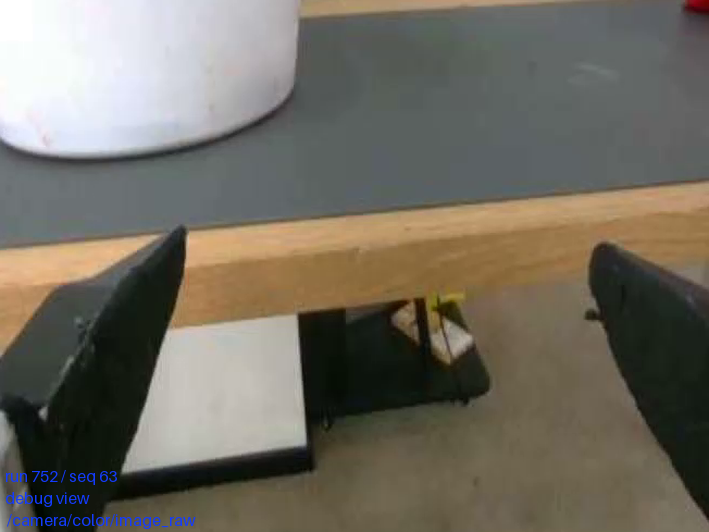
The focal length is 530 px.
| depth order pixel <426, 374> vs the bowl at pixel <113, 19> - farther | pixel <426, 374> |
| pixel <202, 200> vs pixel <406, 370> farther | pixel <406, 370> |
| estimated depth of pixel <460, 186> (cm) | 25.6 |
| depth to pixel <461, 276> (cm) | 23.7 |
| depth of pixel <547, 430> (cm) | 129.7 |
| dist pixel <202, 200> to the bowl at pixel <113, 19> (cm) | 7.7 |
